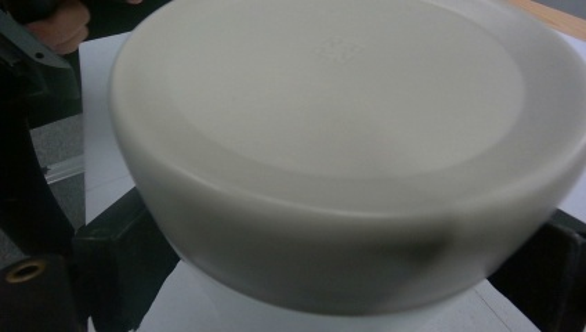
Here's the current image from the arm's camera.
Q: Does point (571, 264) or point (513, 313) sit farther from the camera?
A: Point (513, 313).
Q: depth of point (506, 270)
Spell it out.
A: Seventy-four millimetres.
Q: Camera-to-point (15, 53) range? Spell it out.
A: One hundred twenty-three millimetres.
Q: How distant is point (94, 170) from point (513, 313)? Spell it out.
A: Two hundred ninety-eight millimetres.
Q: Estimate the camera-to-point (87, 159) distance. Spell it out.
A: Two hundred fifty millimetres.
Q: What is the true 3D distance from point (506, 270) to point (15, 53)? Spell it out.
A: One hundred eighty-eight millimetres.
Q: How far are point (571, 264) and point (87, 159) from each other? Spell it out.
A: Two hundred ninety-eight millimetres.
